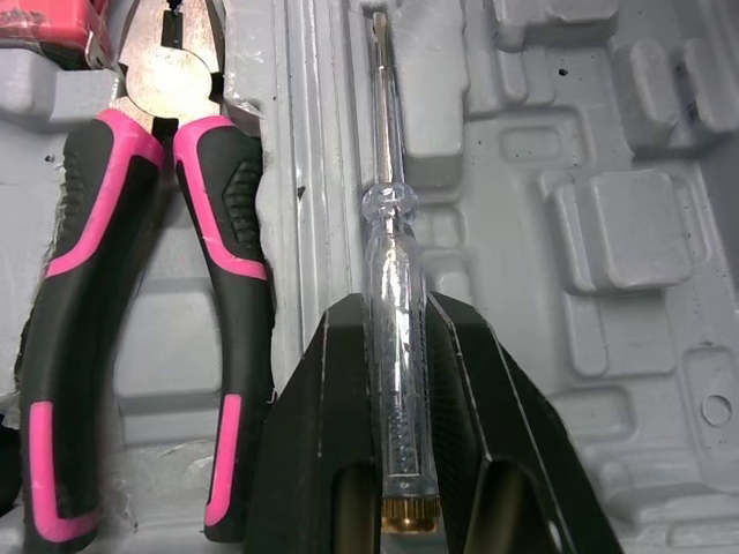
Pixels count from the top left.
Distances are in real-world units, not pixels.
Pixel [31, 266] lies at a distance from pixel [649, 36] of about 0.185 m.
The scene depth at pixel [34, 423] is 0.094 m.
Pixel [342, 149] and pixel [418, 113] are 0.023 m apart.
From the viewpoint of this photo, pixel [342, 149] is 0.115 m away.
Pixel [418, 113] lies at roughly 0.120 m from the camera.
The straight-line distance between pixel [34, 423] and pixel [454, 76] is 0.130 m.
